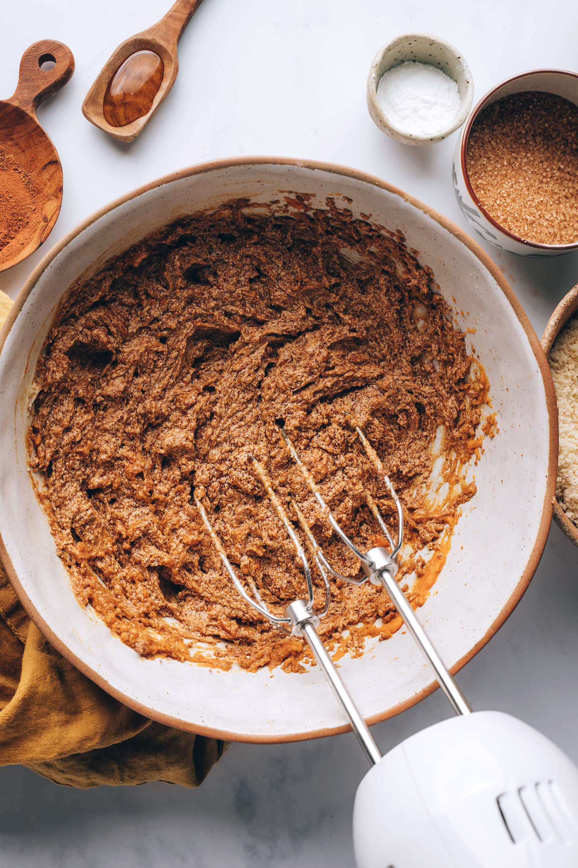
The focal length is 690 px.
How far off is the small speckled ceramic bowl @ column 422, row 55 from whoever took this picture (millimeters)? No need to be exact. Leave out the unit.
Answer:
377
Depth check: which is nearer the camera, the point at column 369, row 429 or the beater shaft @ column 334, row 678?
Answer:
beater shaft @ column 334, row 678
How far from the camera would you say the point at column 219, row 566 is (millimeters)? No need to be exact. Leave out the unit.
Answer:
377
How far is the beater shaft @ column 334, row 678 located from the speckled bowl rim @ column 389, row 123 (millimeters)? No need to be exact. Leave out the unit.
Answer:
284
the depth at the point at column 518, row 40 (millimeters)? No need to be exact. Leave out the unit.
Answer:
399
